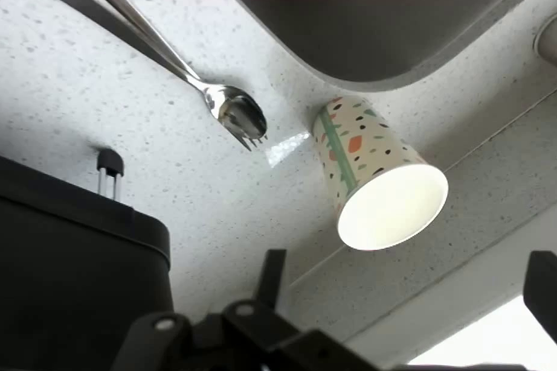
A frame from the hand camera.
Sweeping sideways from the photo's centre, which direction gets you to the paper cup near (386, 187) before you hit the edge, left or right?
Answer: right
From which side of the photo should a sideways-moving cover start so that the paper cup near (386, 187) stays visible longer than the spoon near (234, 108), left or right?
Answer: left
If you swept your eyes up from the bottom edge of the picture, which of the paper cup near (386, 187) or the spoon near (234, 108) would you come to first?
Answer: the paper cup
